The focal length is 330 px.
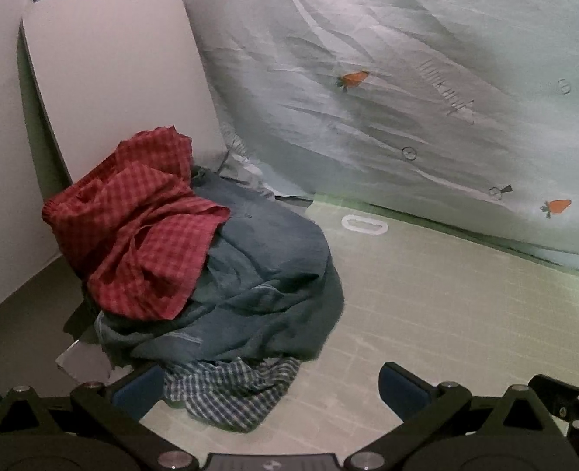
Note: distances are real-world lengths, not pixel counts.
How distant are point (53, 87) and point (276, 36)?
42.0 centimetres

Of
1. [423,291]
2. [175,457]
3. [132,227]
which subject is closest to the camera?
[175,457]

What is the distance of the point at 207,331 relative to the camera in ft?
1.238

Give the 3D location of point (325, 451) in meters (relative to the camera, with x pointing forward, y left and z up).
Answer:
(0.291, -0.042, -0.224)

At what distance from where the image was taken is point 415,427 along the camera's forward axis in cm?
6.6

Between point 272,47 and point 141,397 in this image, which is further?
point 272,47

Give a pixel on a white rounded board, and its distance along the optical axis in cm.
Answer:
[118, 75], 48.5 cm

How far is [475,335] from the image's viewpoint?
0.415 m

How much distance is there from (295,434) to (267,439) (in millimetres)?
32

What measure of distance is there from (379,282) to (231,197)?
302 millimetres

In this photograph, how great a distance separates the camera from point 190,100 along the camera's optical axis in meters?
0.639

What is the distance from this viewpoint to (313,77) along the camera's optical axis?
596mm

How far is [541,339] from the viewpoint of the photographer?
393mm

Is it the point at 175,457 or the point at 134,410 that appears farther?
the point at 134,410

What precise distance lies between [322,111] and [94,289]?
1.693 feet

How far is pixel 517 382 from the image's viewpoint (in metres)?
0.338

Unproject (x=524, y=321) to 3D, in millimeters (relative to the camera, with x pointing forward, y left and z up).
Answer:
(431, -396, -121)

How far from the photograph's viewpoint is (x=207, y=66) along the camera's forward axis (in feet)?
2.159
